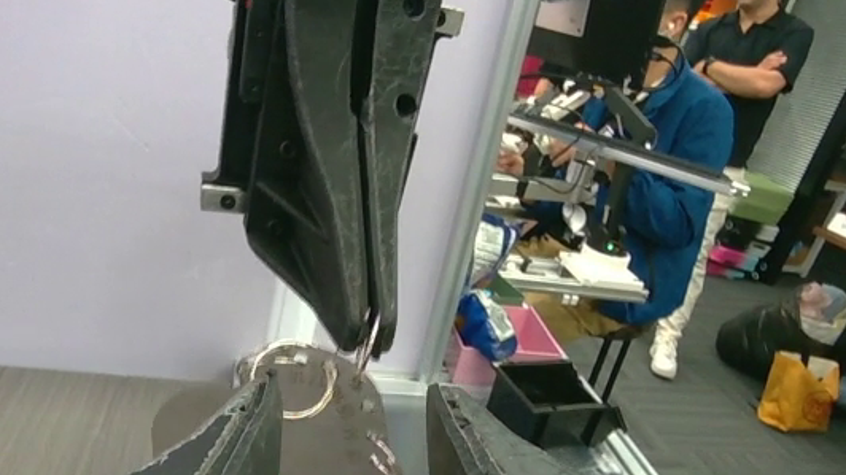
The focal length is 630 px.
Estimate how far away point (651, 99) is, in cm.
135.4
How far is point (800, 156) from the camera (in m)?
4.149
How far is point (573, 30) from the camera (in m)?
0.863
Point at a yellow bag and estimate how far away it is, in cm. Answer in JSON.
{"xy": [802, 391], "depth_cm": 261.0}
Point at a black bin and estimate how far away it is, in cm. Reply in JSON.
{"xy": [554, 423], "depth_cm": 84.3}
